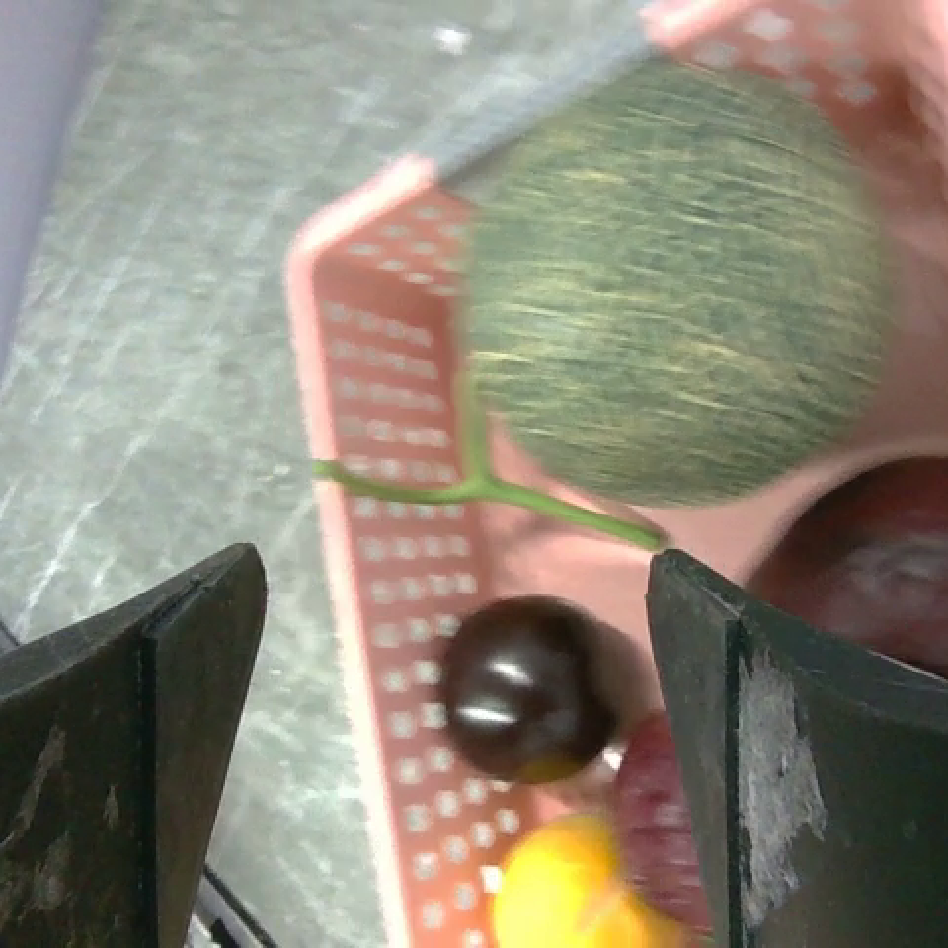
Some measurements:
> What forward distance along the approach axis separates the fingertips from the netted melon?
About 5 centimetres along the axis.
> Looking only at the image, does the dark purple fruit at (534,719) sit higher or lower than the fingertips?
The dark purple fruit at (534,719) is lower in the image.
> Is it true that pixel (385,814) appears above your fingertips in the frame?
No.
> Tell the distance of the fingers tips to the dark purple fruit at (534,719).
Close to 12 centimetres.
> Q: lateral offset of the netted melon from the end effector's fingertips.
About 4 centimetres right, I think.
